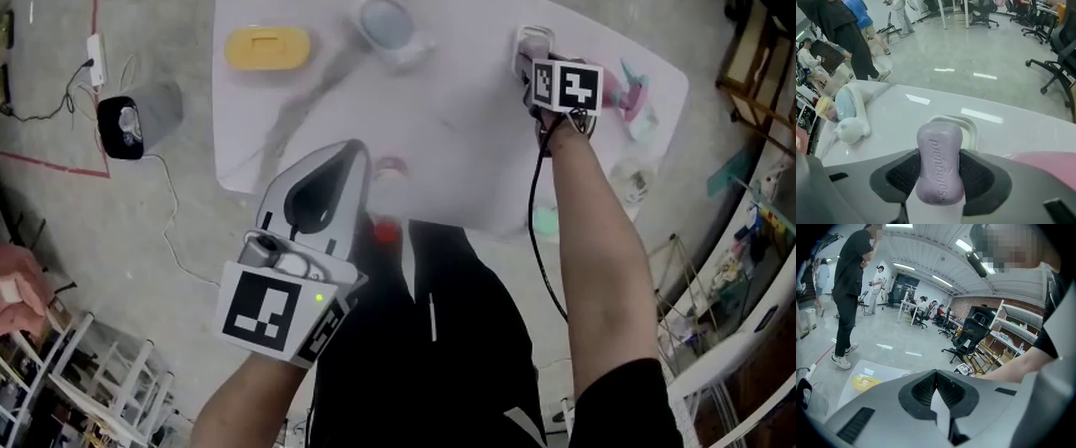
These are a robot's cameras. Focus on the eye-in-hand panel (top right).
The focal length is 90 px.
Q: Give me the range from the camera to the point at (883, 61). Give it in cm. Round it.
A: about 168cm
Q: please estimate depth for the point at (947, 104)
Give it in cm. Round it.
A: about 13cm
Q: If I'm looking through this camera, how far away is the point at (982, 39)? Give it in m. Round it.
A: about 0.96m
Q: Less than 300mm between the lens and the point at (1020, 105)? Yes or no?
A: no
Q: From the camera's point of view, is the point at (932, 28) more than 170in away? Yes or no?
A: no
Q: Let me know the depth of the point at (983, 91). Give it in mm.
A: about 587mm
